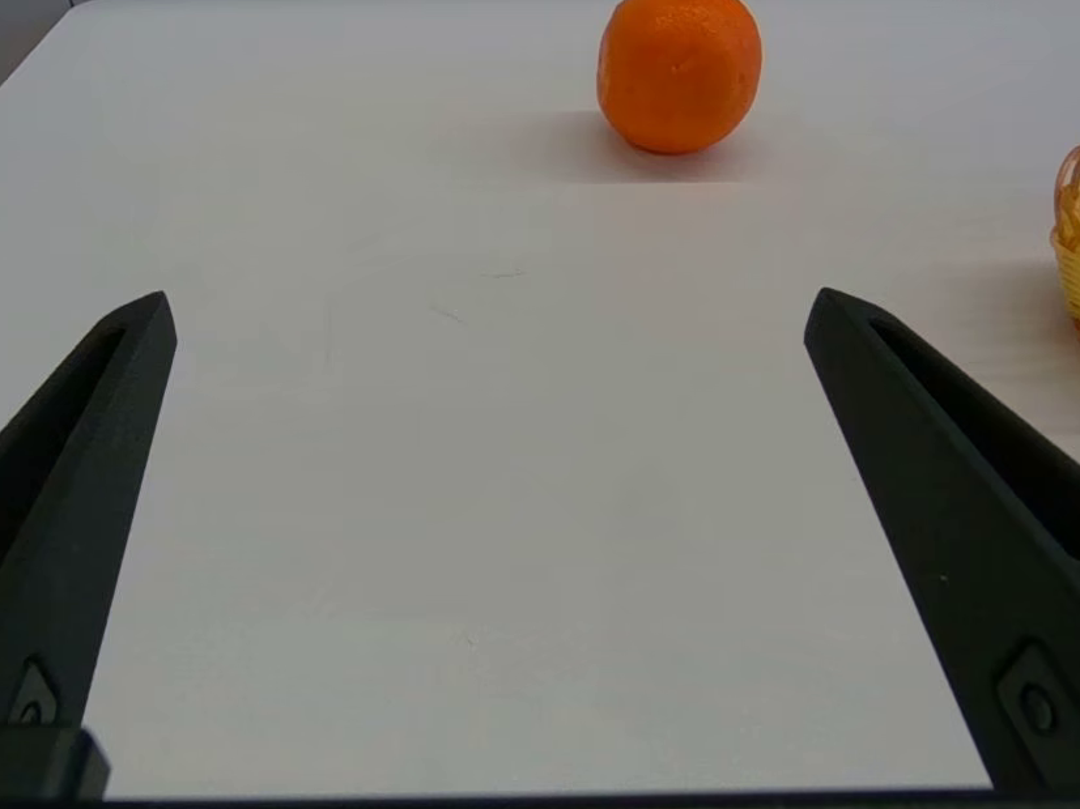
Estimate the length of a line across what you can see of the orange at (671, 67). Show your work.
Real size ~ 7.0 cm
Edge pixels: (599, 67), (760, 67)
Apparent size = 760 - 599 = 161 px
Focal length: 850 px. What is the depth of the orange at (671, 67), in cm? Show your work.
Depth = focal length * real size / apparent size = 850 * 7.0 / 161 = 37.0 cm
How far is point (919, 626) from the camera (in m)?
0.217
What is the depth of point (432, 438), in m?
0.271
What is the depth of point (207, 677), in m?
0.212
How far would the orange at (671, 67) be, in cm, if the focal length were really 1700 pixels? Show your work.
Depth = focal length * real size / apparent size = 1700 * 7.0 / 161 = 73.9 cm
